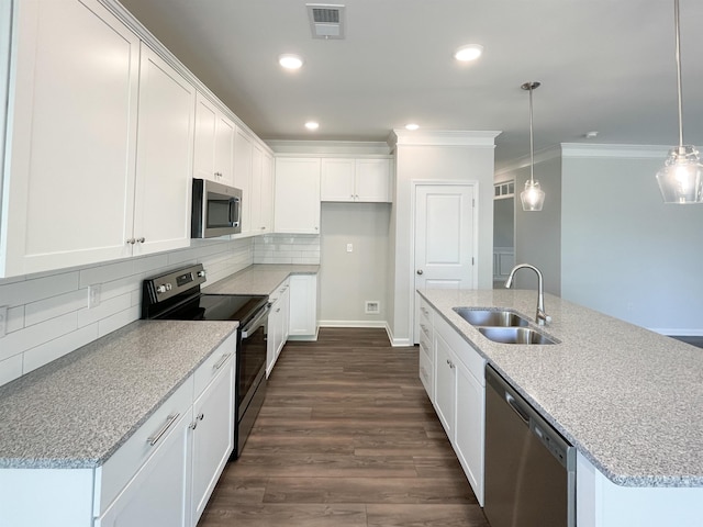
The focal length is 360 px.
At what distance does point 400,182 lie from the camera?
425 centimetres

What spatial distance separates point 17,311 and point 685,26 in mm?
3590

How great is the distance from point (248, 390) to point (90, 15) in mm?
2005

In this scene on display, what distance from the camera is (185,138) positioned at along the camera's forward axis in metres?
2.01

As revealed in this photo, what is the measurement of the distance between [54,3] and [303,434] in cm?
244

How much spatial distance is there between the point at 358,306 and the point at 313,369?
1.63 metres

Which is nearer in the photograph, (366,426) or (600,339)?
(600,339)

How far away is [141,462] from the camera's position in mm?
1065

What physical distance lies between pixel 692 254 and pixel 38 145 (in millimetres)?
6945

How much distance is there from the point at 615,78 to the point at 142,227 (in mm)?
3442

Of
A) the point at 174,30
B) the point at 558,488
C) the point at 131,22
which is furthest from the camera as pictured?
the point at 174,30

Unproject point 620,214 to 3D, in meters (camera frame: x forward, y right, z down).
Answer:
(4.97, 3.73, -0.68)

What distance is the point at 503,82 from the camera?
9.32ft

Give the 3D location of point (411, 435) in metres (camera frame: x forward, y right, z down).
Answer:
(2.45, 0.41, 1.18)

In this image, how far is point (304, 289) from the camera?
4328 mm

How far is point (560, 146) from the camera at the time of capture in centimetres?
485

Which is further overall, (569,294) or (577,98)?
(569,294)

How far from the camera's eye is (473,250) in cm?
434

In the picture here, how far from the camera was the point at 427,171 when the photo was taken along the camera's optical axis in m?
4.25

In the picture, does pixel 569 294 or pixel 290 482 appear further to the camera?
pixel 569 294

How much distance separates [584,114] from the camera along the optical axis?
3611 mm

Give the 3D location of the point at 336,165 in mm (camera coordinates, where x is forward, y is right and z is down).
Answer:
(4539, -188, -1247)

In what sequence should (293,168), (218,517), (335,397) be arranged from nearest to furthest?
(218,517) < (335,397) < (293,168)
